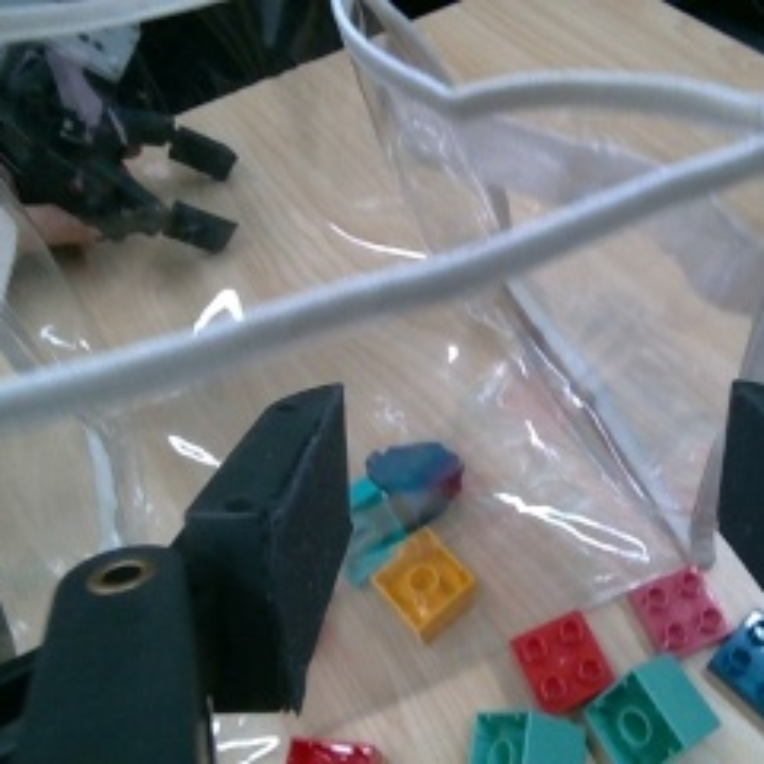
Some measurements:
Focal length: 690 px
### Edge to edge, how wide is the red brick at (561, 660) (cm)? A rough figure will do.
roughly 3 cm

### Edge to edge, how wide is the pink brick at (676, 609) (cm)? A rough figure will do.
roughly 3 cm

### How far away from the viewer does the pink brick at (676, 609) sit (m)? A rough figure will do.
roughly 0.28 m

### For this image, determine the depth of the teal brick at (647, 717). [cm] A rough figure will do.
roughly 25 cm

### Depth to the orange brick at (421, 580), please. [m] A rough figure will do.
roughly 0.29 m

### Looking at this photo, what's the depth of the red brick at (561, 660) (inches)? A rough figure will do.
roughly 11 in

